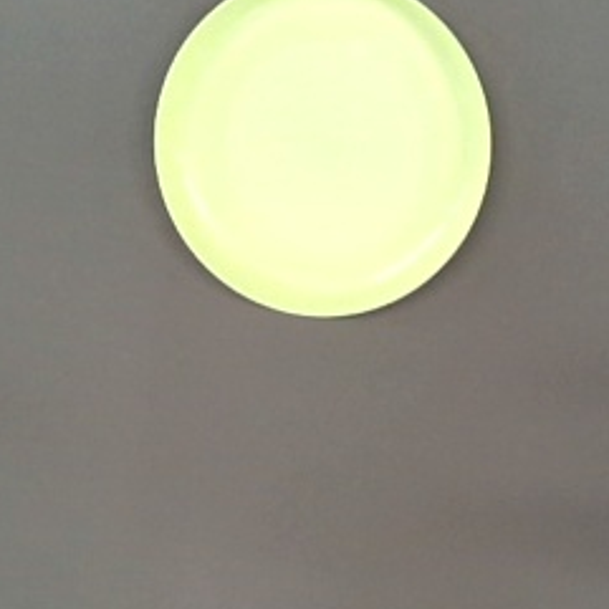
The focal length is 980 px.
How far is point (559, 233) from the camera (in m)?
0.561
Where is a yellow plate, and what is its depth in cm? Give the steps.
Location: (322, 109)
Endpoints: (155, 142), (488, 142)
Size in the image = 488 − 155 = 333 px
Physical size ≈ 18.4 cm
Depth = focal length × physical size / size in the image = 980 × 18.4 / 333 = 54.2 cm
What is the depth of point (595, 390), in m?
0.593
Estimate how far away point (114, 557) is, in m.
0.645
